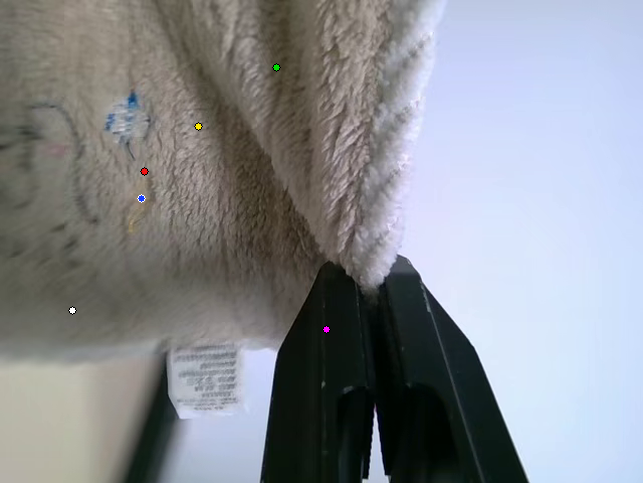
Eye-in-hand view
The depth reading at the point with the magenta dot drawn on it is 6.8 cm.
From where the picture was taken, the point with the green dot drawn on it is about 7.9 cm away.
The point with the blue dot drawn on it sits 10.2 cm from the camera.
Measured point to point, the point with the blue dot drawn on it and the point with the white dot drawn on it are 3.6 cm apart.
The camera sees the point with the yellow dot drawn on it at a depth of 10.0 cm.
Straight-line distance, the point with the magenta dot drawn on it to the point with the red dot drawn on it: 6.6 cm.
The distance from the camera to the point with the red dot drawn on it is 10.1 cm.
